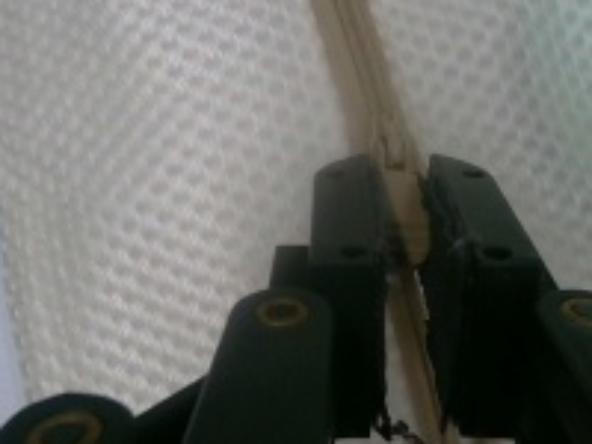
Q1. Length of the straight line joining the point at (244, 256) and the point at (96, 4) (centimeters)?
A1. 6.6 cm

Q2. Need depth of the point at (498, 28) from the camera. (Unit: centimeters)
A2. 14.0 cm

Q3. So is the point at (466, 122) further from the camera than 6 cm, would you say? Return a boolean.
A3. true

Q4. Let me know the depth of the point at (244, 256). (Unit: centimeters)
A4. 12.7 cm

